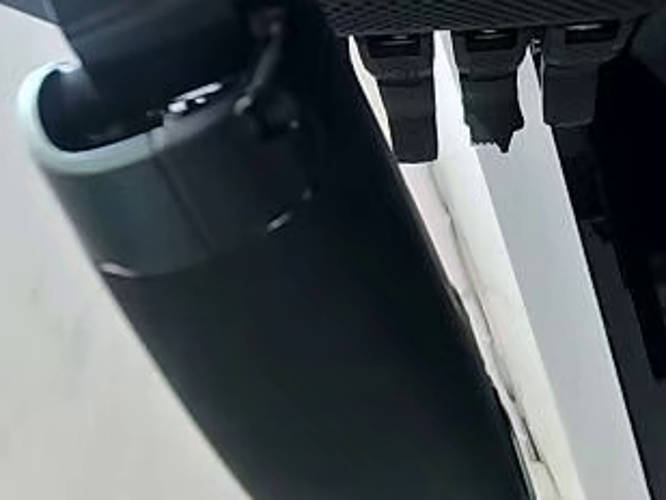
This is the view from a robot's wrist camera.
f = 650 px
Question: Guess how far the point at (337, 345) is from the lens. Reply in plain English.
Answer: The point at (337, 345) has a depth from the camera of 7.0 cm.

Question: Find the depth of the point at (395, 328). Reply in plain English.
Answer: In camera coordinates, the point at (395, 328) has a depth of 7.1 cm.

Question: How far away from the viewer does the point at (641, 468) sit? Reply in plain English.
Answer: Looking through the camera, the point at (641, 468) is about 38.4 cm away.

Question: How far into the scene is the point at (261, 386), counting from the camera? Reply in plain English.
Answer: Along the camera's viewing axis, the point at (261, 386) is 7.2 cm out.

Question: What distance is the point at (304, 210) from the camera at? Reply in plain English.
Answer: The z-distance from the camera to the point at (304, 210) is 6.3 cm.

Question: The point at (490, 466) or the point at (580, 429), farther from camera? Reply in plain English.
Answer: Comparing the point at (490, 466) with the point at (580, 429), the object at greater depth is the point at (580, 429).

